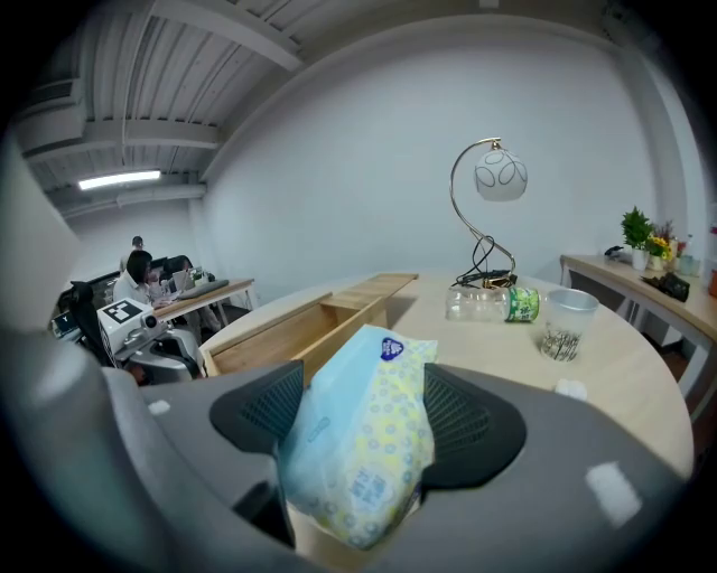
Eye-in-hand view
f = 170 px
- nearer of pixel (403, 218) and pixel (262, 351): Pixel (262, 351).
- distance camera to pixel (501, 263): 88.6cm.
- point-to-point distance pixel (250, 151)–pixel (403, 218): 201.8cm.
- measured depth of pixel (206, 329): 168.8cm.
